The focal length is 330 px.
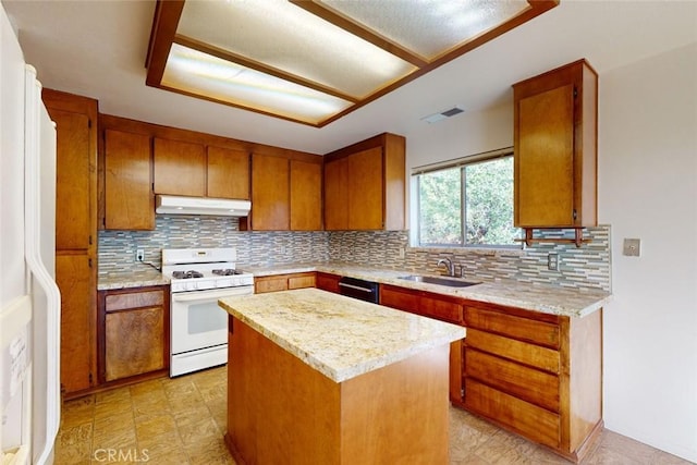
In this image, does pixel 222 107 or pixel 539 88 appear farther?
pixel 222 107

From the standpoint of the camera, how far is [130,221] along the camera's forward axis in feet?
9.75

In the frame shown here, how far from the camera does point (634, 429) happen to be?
2.03m

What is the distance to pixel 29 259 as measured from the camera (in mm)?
829

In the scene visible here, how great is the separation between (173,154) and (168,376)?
81.6 inches

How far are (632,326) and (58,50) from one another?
3.76m

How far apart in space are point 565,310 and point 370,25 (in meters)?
1.79

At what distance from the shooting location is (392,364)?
1.21m

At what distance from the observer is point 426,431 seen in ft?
4.36

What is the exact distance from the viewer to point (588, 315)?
1994 millimetres

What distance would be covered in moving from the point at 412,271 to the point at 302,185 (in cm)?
178

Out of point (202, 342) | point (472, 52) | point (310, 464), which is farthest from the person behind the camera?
point (202, 342)

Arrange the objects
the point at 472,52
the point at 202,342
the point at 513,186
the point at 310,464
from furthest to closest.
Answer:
1. the point at 202,342
2. the point at 513,186
3. the point at 472,52
4. the point at 310,464

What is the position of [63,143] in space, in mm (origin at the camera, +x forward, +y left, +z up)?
(2377, 2069, 649)

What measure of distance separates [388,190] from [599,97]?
6.00 ft

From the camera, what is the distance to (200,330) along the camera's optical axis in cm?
300

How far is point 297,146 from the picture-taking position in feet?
12.9

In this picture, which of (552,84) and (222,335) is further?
(222,335)

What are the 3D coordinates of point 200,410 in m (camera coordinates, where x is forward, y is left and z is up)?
(2.38, 1.07, -1.29)

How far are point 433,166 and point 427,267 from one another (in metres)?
1.03

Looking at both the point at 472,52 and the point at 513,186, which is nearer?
the point at 472,52

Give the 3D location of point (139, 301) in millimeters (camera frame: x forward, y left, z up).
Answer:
(2787, 1777, -585)

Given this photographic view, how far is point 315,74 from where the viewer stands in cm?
206
